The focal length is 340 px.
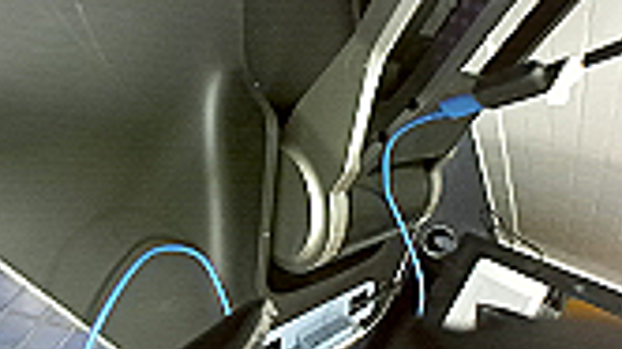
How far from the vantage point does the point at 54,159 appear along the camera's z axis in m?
0.21

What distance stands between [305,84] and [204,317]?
0.841ft

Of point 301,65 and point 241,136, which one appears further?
point 301,65

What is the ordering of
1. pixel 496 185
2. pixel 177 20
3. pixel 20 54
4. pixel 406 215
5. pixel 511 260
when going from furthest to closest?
pixel 496 185, pixel 511 260, pixel 406 215, pixel 177 20, pixel 20 54

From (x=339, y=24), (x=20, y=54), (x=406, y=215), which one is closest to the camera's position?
(x=20, y=54)

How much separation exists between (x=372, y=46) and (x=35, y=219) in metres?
0.24

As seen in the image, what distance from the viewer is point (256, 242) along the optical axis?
288 millimetres

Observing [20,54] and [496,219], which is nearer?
[20,54]

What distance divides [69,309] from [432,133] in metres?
0.30

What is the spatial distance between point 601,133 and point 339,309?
105.0 centimetres

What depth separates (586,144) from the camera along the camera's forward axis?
3.512 ft

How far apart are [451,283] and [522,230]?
0.87 meters

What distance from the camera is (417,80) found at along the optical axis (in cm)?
22.1

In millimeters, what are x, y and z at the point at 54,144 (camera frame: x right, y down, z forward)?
(-160, -19, 207)

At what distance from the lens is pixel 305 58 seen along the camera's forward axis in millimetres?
370

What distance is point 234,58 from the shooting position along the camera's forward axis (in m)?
0.28

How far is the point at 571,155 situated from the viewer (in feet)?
3.75

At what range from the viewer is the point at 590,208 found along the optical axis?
1314mm

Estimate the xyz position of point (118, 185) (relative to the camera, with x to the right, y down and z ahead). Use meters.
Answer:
(-0.136, 0.008, 0.234)

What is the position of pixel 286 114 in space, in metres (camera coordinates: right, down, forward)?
(-0.026, -0.063, 0.357)

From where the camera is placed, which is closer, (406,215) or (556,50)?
(406,215)

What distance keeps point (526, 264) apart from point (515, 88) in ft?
3.78

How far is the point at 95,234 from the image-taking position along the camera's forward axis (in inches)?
8.99
